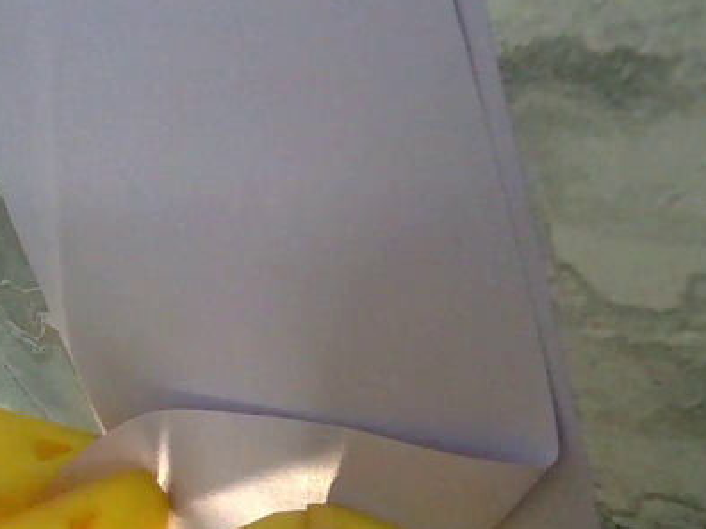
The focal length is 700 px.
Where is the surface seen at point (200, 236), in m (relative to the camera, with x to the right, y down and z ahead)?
(-0.020, -0.004, 0.090)

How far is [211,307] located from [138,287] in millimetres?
18

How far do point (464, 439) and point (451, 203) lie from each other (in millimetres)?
25

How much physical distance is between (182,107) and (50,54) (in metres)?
0.032

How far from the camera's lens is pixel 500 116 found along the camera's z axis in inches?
2.26

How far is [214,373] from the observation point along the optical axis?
3.86 inches

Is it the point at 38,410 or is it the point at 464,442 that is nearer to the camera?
the point at 464,442

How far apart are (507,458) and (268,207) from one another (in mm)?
37

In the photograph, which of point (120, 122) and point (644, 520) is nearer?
point (644, 520)

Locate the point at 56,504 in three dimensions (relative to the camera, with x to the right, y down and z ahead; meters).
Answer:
(-0.046, 0.037, 0.104)

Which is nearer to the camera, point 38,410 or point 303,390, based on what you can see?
point 303,390

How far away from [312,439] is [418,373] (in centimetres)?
2.2

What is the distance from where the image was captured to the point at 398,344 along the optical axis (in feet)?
0.239

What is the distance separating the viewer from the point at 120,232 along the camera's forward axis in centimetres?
10.3

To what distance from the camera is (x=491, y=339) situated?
0.213 ft

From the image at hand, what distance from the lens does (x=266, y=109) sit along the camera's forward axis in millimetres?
75

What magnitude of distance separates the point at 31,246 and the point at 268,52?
7.9cm

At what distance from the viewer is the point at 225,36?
2.95 inches

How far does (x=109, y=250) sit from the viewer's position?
10.7cm

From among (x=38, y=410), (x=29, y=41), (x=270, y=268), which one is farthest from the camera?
(x=38, y=410)

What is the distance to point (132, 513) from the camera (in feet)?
0.356

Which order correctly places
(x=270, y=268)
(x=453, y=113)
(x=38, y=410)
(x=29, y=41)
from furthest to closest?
(x=38, y=410) → (x=29, y=41) → (x=270, y=268) → (x=453, y=113)

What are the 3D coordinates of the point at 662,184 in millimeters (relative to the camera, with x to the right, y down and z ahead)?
(22, -6, 51)
